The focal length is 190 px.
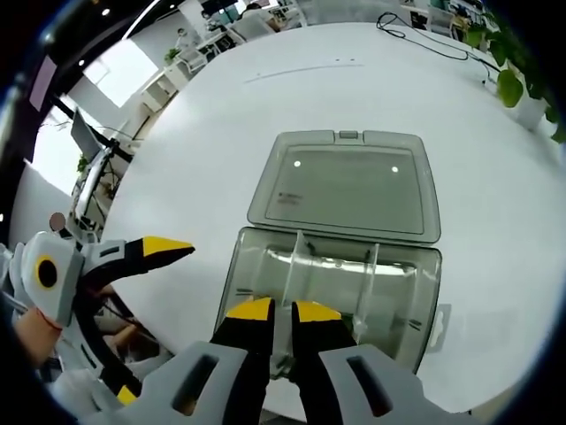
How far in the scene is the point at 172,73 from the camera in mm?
2269

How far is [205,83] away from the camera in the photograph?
504 mm

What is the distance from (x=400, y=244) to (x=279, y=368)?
0.432 feet

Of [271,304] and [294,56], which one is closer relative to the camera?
[271,304]

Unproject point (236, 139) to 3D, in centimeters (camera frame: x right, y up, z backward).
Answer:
(-7.6, 12.6, -28.1)

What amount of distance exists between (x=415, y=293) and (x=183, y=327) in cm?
26.5

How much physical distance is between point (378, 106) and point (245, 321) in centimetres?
29.4

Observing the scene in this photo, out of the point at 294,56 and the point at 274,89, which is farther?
the point at 294,56

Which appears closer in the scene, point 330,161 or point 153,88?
point 330,161

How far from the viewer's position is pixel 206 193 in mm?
256

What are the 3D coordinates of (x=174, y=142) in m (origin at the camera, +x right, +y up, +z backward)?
(-0.264, 0.179, -0.374)

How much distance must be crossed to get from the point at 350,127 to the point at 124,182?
658 millimetres

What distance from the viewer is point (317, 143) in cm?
19.0

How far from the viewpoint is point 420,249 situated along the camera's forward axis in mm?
103

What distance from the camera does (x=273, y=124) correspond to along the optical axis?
263 mm

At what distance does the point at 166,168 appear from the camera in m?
0.34

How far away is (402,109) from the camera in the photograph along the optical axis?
19.7 cm
